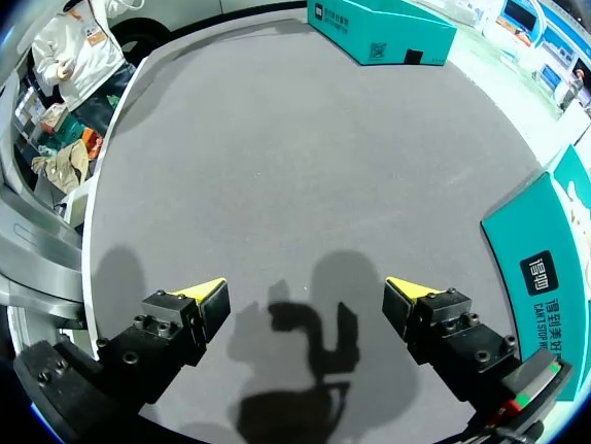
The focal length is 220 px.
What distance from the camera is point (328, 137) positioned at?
0.299 meters

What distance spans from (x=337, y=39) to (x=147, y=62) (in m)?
0.702

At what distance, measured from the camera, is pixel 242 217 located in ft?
0.856

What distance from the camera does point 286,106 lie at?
330 mm

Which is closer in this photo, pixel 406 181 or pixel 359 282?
pixel 359 282

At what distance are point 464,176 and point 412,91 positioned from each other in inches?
8.47

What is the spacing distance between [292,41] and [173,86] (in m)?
0.336

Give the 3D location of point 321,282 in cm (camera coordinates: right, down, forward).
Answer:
(2.8, 6.6, 22.8)

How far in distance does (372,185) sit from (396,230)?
0.066 meters

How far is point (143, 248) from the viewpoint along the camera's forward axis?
0.253m

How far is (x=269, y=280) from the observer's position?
9.15 inches

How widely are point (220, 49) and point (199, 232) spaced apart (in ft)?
1.795

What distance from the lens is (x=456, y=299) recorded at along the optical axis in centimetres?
6.4

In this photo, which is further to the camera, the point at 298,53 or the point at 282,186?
the point at 298,53

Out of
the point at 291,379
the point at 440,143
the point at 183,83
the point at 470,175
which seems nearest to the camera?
the point at 291,379

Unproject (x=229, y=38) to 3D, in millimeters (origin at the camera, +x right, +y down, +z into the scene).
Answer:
(-225, -576, 491)

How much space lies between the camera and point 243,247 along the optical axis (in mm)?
248

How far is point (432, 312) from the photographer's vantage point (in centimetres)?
6.1

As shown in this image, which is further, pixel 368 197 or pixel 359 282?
pixel 368 197

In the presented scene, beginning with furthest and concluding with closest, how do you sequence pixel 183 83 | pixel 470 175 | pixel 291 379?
pixel 183 83, pixel 470 175, pixel 291 379

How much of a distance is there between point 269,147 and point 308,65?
0.827 ft

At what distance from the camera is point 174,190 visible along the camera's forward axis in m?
0.284

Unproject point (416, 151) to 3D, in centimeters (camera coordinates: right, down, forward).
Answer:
(18.3, -10.4, 28.2)
